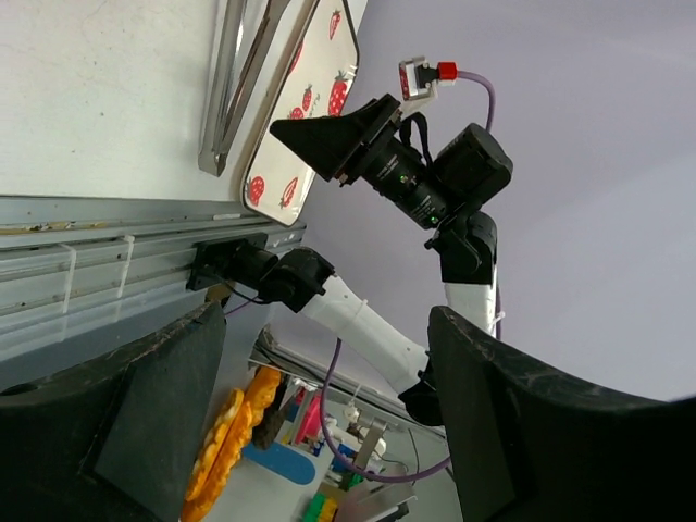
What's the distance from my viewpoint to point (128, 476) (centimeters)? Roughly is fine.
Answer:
8 cm
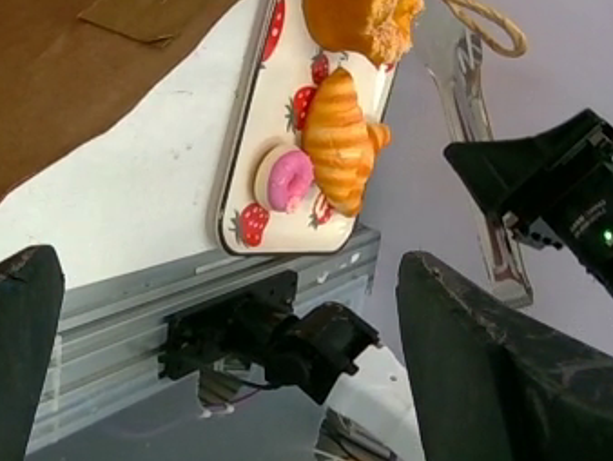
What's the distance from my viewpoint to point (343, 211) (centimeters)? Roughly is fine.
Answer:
84 cm
